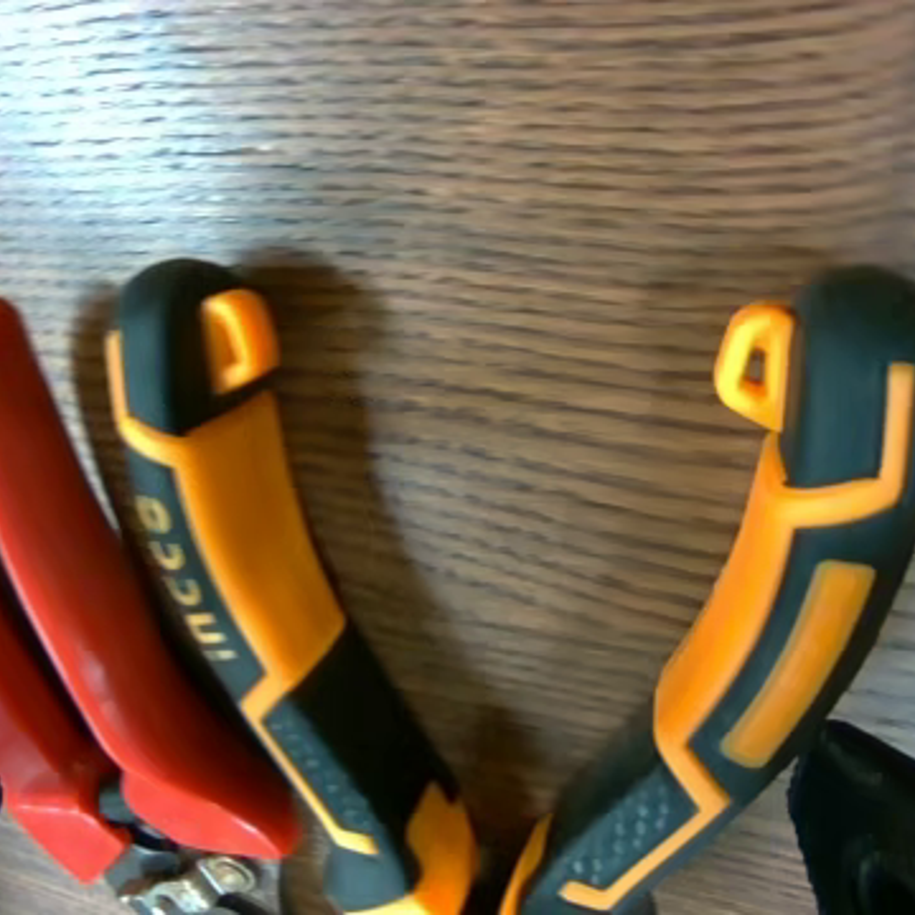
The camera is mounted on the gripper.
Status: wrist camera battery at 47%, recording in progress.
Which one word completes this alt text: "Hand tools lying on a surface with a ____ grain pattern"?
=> Wood
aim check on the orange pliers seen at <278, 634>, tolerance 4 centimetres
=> Yes.
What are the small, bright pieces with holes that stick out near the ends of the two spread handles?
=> Small orange loops
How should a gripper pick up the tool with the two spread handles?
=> Take a firm hold of one handle and lift slowly, because the handles may swing.
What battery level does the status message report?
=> The battery level is 47%.
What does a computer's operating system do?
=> It manages the computer's hardware and lets other programs run.
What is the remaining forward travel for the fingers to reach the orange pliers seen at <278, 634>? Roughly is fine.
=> 1 centimetre.
